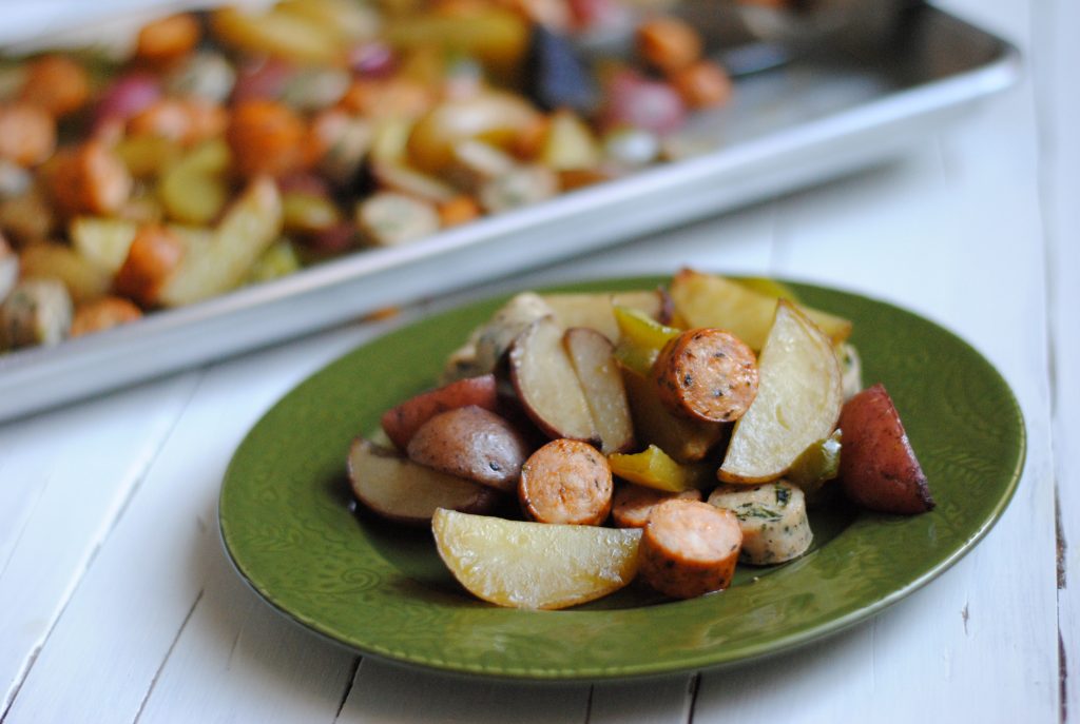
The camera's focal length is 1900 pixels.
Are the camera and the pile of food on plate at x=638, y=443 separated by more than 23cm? Yes
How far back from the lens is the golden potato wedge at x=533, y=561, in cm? 50.8cm
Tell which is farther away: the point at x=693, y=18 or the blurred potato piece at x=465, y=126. The point at x=693, y=18
